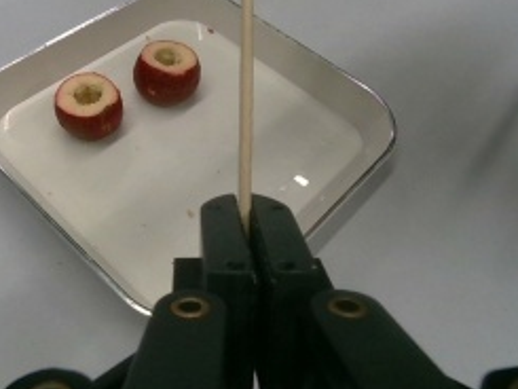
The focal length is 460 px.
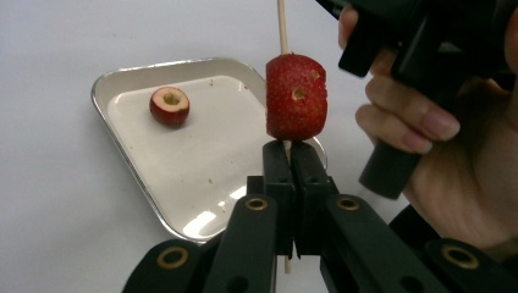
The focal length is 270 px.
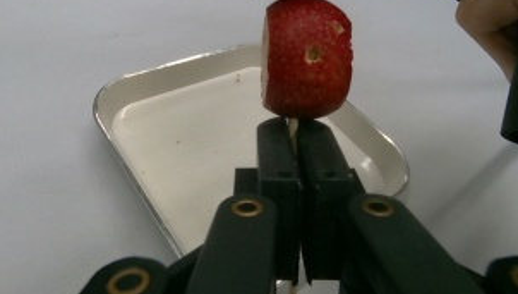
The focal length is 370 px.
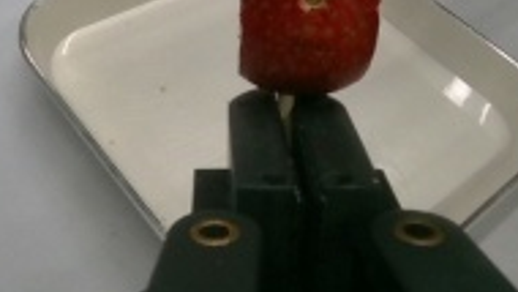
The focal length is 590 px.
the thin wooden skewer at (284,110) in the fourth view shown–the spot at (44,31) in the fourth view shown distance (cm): 13.6
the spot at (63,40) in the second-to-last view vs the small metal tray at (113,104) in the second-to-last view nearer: small metal tray at (113,104) in the second-to-last view
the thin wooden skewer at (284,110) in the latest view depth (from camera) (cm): 9.7
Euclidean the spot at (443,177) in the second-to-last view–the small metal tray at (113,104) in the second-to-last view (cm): 21.8
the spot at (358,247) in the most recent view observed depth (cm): 7.6
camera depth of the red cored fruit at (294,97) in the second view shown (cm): 8.6
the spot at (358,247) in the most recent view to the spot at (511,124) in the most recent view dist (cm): 17.3
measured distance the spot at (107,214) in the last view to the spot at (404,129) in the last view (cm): 10.9
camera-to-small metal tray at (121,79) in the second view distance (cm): 20.3
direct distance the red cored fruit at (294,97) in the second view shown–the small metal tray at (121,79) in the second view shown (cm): 16.9
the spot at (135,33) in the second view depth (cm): 26.2
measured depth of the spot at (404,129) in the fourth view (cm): 21.8
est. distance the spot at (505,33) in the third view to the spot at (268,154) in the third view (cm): 10.3
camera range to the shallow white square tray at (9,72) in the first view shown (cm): 19.6
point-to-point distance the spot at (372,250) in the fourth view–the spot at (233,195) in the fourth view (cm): 2.0
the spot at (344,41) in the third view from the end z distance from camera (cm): 15.1
